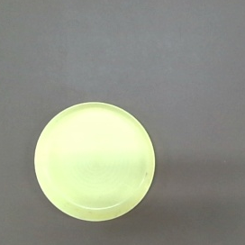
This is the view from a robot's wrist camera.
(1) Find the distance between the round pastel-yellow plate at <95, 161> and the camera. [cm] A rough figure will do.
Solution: 55 cm.
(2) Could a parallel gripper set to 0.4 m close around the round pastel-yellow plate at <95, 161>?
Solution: Yes.
